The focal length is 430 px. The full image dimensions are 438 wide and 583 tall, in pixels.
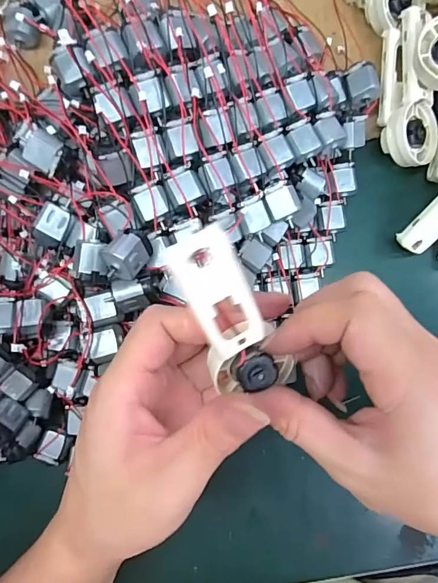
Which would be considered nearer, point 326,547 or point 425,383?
point 425,383

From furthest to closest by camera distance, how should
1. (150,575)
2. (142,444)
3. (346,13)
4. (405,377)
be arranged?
(346,13) > (150,575) > (142,444) > (405,377)

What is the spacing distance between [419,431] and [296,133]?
182 millimetres

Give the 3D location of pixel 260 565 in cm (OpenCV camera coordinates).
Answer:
(3.0, 18.7, 28.2)

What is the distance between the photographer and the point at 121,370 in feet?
0.62

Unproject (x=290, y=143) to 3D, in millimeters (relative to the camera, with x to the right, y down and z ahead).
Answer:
(44, -87, 258)

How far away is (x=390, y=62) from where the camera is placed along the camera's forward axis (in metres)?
0.28

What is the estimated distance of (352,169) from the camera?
28.8cm

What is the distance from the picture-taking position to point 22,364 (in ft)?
0.89

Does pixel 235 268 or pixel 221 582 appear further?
pixel 221 582

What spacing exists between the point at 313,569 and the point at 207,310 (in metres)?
0.22

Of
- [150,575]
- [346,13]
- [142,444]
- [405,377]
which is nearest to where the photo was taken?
[405,377]

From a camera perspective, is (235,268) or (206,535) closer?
(235,268)

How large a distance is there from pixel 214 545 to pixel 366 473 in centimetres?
16.2

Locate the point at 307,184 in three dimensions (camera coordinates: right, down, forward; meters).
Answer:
(0.057, -0.067, 0.271)

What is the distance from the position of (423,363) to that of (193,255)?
9.8 cm

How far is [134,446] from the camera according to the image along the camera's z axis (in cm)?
18.2

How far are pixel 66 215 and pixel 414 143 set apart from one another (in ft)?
0.72

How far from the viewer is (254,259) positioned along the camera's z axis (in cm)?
27.1

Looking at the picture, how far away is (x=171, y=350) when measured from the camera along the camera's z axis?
199mm

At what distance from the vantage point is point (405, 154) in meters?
0.28

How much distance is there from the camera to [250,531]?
0.29m

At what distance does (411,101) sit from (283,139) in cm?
9.1
